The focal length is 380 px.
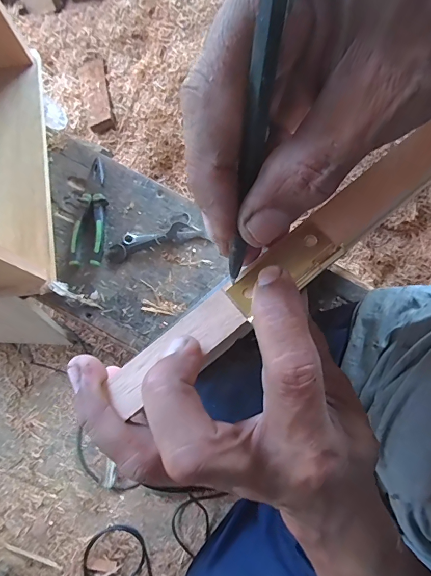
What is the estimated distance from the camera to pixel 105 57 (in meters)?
1.040

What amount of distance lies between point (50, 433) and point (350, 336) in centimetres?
89.7

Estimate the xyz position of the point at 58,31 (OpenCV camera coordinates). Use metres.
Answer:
(-0.462, -0.752, 1.130)

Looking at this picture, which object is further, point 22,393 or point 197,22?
point 22,393

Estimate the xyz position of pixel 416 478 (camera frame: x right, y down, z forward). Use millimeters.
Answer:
(171, 162, 319)

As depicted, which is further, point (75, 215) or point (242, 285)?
point (75, 215)

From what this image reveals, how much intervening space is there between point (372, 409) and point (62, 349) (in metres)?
0.890

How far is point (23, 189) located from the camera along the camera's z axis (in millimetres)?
614

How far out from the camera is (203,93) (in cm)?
10.7

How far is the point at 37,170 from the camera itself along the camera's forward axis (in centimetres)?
61.4

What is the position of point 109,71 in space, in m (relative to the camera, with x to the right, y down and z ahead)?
(-0.285, -0.579, 1.027)

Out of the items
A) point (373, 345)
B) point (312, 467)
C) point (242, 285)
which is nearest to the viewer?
point (312, 467)

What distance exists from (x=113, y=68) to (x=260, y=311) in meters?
1.106

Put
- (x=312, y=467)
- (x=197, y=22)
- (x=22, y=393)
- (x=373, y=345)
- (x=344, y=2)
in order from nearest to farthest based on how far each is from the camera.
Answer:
(x=344, y=2) < (x=312, y=467) < (x=373, y=345) < (x=197, y=22) < (x=22, y=393)

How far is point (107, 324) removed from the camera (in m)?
0.579

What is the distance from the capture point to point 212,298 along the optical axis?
0.528 ft

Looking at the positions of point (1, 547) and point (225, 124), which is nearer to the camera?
point (225, 124)

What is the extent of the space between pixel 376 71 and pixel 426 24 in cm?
1.7

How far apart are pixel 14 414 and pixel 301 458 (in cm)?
109.0

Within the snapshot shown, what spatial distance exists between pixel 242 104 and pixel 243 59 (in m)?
0.011

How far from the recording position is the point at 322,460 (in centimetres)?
14.1

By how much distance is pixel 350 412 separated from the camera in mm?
168

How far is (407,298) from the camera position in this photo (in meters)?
0.431
